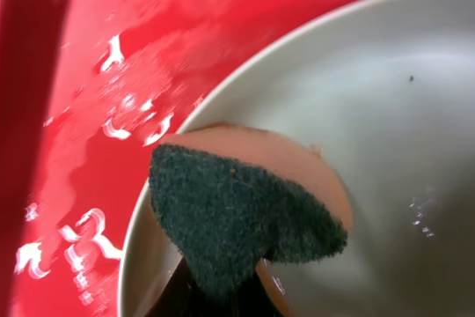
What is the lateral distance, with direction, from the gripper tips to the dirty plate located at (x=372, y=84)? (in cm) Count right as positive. 4.8
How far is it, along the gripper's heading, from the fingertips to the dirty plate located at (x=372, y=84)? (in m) 0.016
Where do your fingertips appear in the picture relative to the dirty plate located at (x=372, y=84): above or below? below
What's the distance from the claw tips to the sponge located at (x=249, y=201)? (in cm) 3.8
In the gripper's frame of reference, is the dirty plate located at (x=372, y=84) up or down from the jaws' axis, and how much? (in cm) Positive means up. 5.5
